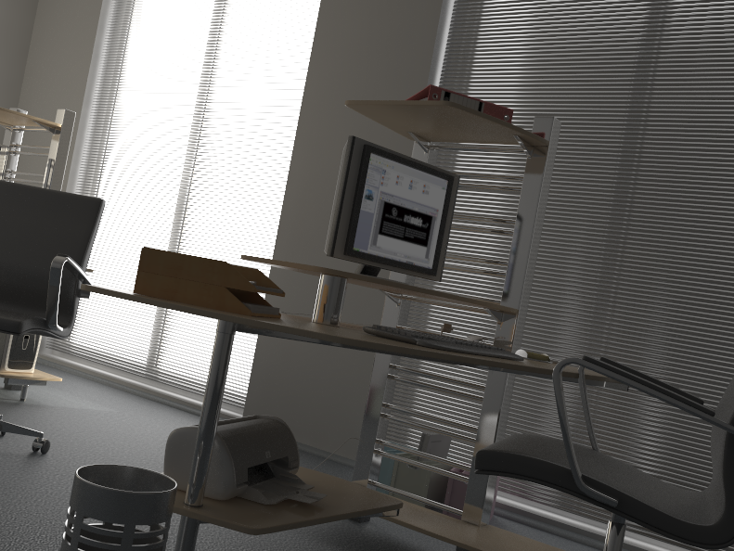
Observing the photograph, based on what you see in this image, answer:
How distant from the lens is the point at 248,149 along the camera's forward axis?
5.07 m

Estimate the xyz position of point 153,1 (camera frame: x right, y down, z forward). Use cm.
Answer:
(-145, -187, 556)

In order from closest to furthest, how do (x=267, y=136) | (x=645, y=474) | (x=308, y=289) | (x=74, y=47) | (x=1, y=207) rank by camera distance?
(x=645, y=474), (x=1, y=207), (x=308, y=289), (x=267, y=136), (x=74, y=47)

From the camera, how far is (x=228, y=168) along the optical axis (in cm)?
514

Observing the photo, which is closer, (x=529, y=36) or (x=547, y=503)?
(x=547, y=503)

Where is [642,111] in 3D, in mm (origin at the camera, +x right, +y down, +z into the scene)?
(1196, -712, 3652)

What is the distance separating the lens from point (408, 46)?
429 centimetres

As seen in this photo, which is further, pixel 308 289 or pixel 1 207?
pixel 308 289

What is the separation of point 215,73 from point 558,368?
4.10m

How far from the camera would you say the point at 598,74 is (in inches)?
149

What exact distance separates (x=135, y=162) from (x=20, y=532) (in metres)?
3.57

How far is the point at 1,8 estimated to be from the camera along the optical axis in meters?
5.98

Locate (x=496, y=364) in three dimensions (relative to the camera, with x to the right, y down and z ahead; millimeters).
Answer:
(314, 215, 2011)

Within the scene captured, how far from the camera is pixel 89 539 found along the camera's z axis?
156cm

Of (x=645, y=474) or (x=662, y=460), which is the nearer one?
(x=645, y=474)

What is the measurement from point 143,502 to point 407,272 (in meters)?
1.37

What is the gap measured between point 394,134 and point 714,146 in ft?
4.98

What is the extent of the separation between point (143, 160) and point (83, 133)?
57cm

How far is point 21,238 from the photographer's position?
3.32m

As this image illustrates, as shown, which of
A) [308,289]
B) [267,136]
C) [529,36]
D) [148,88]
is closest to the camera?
[529,36]

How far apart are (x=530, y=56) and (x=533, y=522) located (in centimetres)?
215

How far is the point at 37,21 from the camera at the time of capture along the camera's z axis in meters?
6.19

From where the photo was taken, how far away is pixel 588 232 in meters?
3.72
